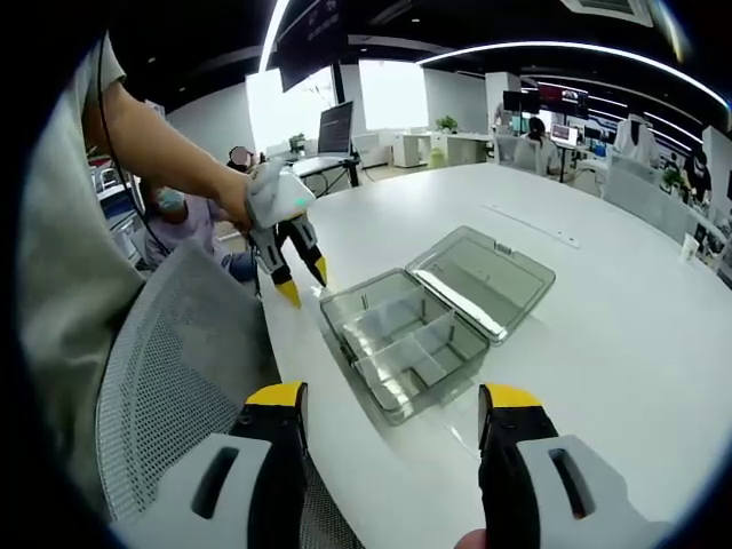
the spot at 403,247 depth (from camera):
46.1 cm
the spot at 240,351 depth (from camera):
25.7 cm
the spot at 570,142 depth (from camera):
176.5 cm
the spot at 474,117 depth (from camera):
446.5 cm
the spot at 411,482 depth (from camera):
14.8 cm
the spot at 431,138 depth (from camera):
335.0 cm
